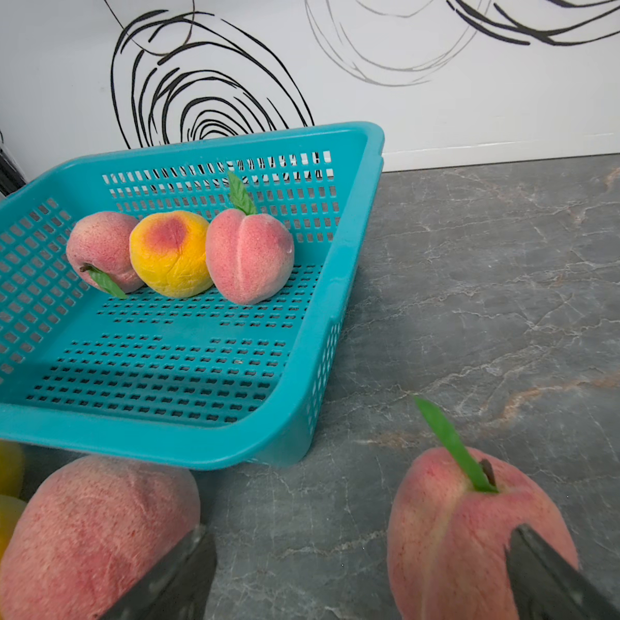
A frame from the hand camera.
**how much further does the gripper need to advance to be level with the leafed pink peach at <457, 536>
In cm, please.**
1.4 centimeters

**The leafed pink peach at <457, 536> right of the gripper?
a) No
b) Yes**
b)

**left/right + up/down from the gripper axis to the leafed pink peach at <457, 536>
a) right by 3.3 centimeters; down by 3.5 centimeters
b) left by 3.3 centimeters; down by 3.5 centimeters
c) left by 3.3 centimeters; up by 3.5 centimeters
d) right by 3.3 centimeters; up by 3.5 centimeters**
a)

